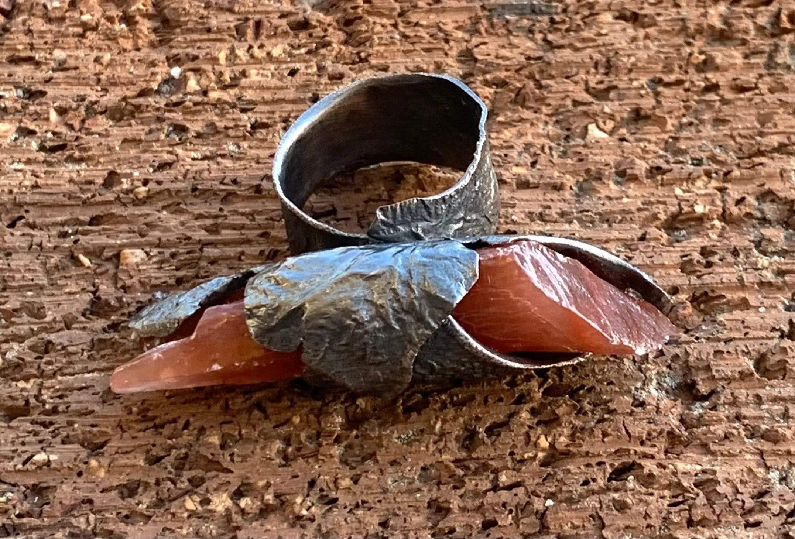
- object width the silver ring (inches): 0.8
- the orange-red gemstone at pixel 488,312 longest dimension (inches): 1.8
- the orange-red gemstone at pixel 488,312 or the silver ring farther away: silver ring
